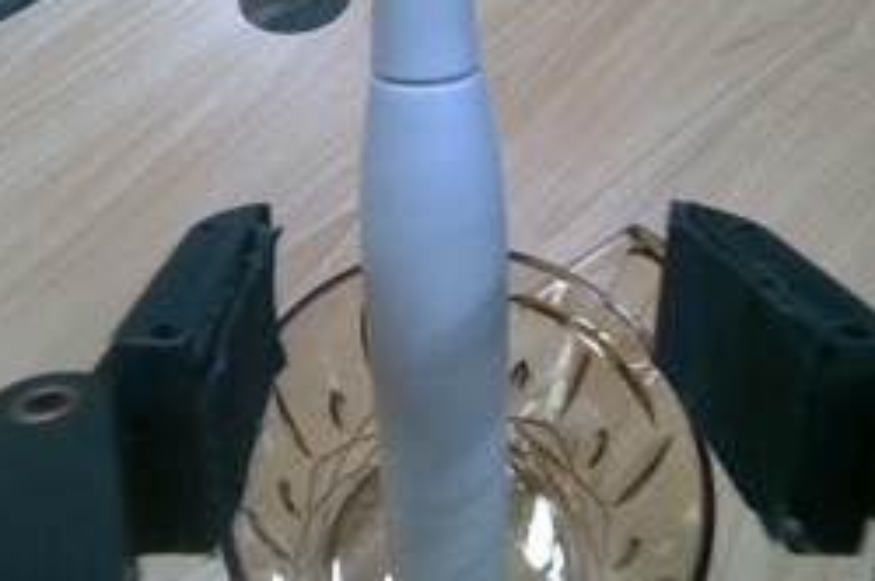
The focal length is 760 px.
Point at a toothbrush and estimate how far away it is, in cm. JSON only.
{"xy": [432, 162], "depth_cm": 10.0}
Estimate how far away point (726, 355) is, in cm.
8.4
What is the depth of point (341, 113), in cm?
29.0
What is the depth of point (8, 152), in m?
0.286
